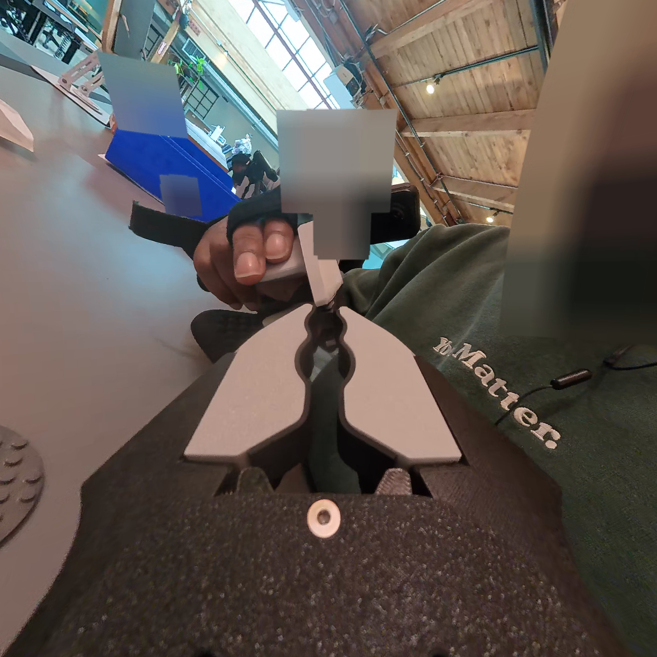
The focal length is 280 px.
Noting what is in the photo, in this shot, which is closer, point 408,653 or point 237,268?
point 408,653

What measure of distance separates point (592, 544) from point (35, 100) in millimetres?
944

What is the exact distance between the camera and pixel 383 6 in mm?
3210

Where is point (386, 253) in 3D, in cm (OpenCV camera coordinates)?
(104.2, -135.0, 495.3)

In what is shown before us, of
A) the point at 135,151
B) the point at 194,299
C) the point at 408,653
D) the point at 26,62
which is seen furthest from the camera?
the point at 26,62

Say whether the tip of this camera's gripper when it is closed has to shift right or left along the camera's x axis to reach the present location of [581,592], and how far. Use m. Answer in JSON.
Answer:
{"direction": "right", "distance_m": 0.042}

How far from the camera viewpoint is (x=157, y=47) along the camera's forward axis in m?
4.995

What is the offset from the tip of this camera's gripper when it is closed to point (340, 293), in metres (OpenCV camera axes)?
(0.008, -0.011, 0.015)

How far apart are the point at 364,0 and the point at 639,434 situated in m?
5.122

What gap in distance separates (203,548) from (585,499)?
198 millimetres

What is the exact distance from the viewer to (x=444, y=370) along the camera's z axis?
0.222 meters

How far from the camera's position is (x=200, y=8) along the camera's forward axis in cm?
473.7

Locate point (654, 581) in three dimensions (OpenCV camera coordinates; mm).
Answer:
(150, 117, 127)

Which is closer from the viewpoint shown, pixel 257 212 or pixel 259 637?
pixel 259 637

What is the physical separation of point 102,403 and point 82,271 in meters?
0.148

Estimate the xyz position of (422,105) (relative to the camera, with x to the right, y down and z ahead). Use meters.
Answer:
(1.388, -3.278, 4.059)

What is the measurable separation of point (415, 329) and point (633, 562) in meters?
0.197

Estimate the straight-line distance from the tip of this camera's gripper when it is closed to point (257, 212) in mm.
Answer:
76

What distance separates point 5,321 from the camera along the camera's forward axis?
16.7cm

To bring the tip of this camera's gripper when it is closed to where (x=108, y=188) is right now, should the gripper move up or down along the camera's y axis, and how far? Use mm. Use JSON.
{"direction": "up", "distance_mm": 211}

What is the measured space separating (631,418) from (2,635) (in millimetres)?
294

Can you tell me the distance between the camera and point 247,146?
122.80 inches

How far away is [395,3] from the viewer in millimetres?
3094

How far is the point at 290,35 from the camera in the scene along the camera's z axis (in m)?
4.549

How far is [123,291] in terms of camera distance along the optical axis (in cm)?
26.7

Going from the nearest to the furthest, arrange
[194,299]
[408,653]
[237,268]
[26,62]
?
[408,653] → [237,268] → [194,299] → [26,62]

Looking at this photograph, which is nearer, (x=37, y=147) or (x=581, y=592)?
(x=581, y=592)
